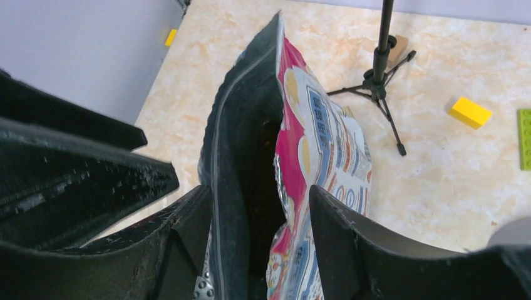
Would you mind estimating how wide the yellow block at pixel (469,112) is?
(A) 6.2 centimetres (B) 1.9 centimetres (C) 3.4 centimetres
C
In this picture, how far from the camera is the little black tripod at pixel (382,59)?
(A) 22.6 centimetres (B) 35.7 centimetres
B
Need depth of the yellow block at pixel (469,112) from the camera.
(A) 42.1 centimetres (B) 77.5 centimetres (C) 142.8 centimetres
A
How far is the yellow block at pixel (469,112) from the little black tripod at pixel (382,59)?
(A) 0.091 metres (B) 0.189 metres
B
